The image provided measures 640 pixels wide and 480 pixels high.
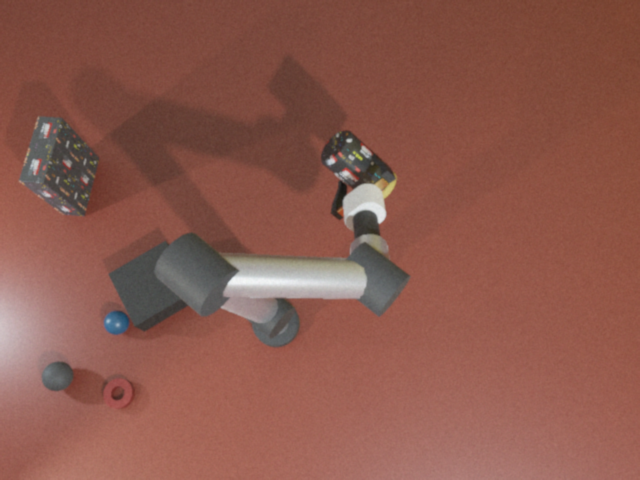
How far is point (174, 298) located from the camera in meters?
1.35

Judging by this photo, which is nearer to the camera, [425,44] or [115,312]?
[115,312]

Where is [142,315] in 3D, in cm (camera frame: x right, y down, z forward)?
(-40.1, 17.1, 134.5)

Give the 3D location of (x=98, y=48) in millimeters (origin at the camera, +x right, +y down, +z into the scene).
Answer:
(-625, -540, 1677)

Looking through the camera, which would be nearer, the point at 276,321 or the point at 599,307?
the point at 276,321

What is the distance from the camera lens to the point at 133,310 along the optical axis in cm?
135.0

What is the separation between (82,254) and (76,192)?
154mm

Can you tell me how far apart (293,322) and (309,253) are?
0.18 m

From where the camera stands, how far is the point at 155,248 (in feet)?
4.58

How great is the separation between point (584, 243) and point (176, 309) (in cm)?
97.0

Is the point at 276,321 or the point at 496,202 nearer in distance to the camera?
the point at 276,321

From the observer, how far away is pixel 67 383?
4.380ft

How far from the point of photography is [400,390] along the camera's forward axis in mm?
1318

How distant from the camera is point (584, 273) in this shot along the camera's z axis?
1375 mm

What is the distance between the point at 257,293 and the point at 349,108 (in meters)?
0.84

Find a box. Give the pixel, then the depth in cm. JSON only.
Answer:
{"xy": [59, 166], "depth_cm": 137.3}

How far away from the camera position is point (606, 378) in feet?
4.25

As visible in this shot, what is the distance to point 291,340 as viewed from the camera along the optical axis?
1.36 m
